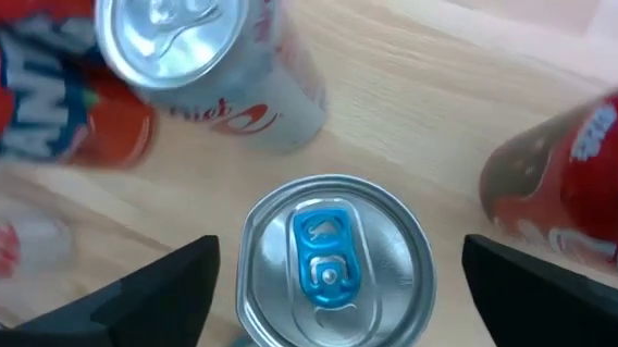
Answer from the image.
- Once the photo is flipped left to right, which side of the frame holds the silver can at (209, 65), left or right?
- Right.
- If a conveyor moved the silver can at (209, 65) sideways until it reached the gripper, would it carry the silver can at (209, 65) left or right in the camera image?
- Right.
